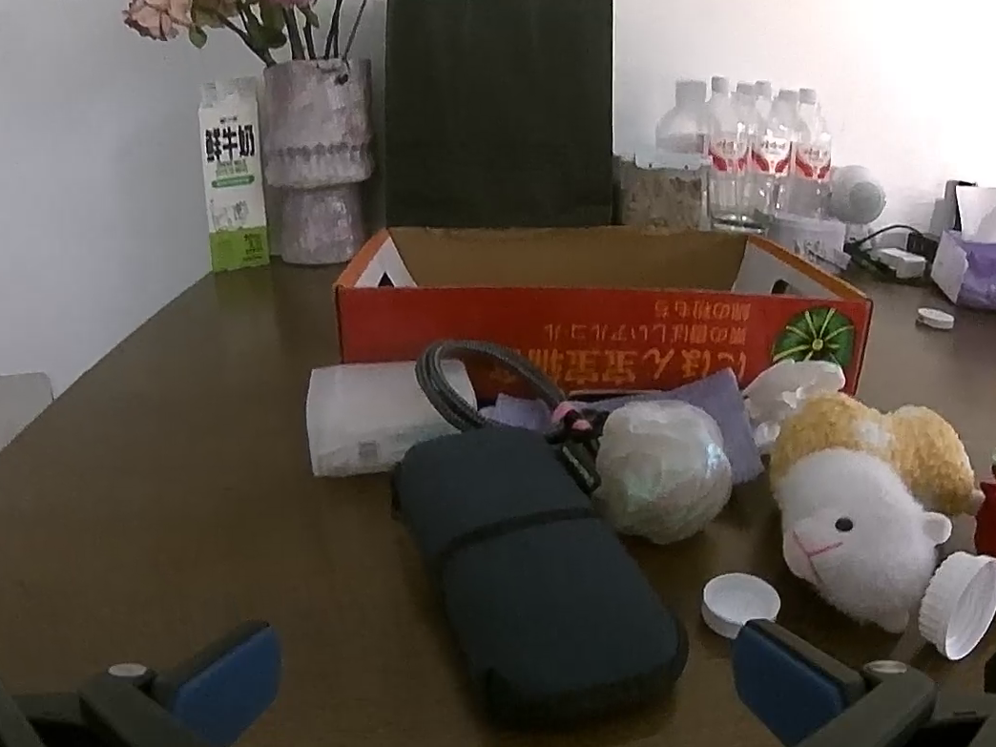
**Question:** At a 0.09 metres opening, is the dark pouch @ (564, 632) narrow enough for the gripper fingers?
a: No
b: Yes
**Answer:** b: Yes

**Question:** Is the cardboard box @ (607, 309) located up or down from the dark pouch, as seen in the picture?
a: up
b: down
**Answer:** a: up

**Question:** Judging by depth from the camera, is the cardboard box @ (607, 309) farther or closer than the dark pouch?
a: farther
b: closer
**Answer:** a: farther

